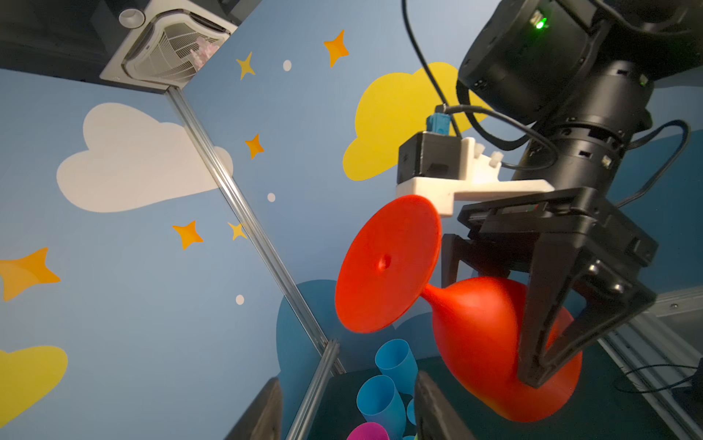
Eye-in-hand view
1. Is the surface at 318,31 nearer the camera than the surface at 141,346, or is it the reverse?
the surface at 141,346
2. From the camera's viewpoint, is the surface at 285,232 closer in than the surface at 521,186?
no
3. Depth reading at the surface at 461,319? Measure in cm.
around 15.0 cm
4. Which is further off, the surface at 492,402 or the surface at 163,259?
the surface at 163,259
